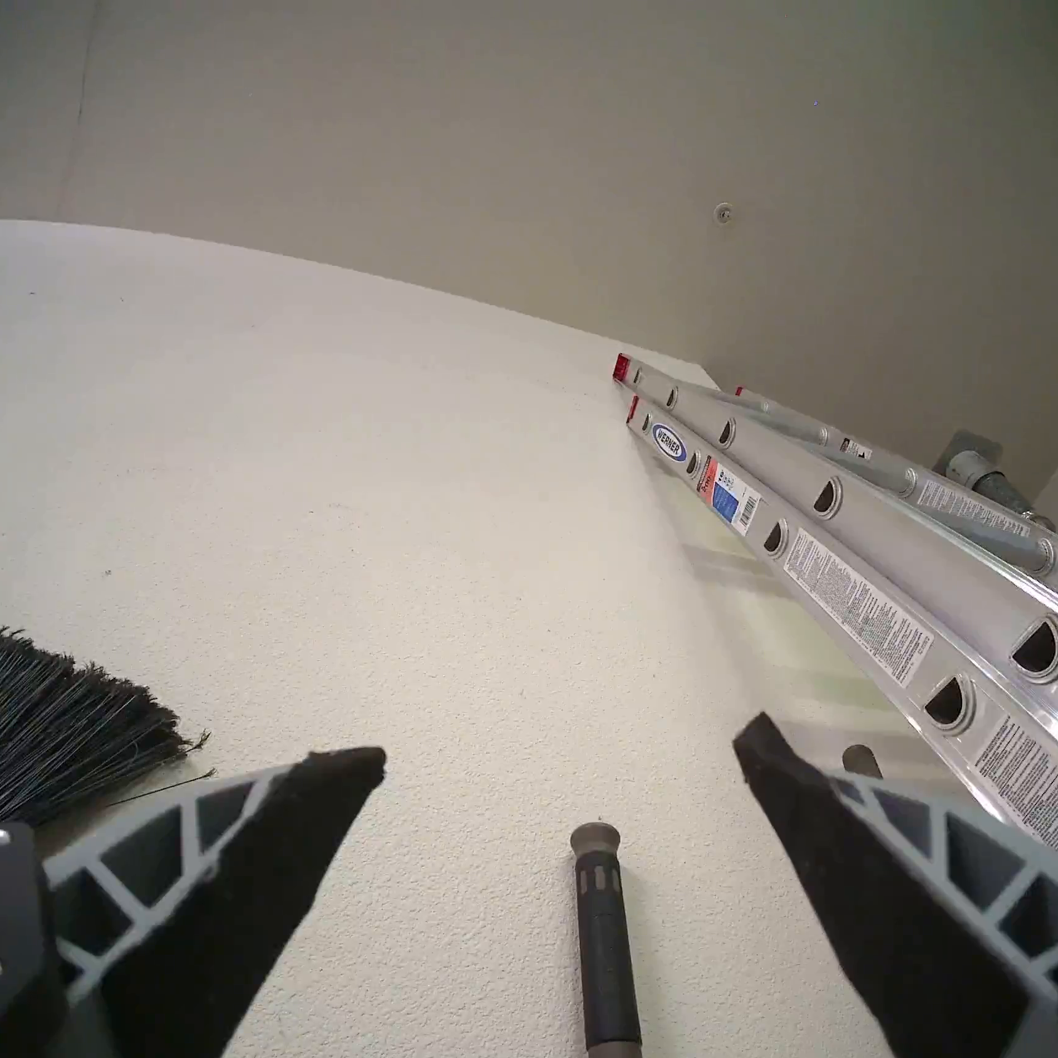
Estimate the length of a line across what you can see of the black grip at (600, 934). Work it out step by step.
Physical span ≈ 13.6 cm
Opposite edges: (591, 850), (613, 1041)
Span in the image = √((613 - 591)² + (1041 - 850)²) = 192 px
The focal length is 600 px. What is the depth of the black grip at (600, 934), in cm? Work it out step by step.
Depth = focal length × physical span / span in the image = 600 × 13.6 / 192 = 42.5 cm
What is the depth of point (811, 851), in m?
0.089
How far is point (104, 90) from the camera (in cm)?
135.5
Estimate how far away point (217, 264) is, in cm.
155.1
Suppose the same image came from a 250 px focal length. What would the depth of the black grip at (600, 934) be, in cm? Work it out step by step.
Depth = focal length × physical span / span in the image = 250 × 13.6 / 192 = 17.7 cm
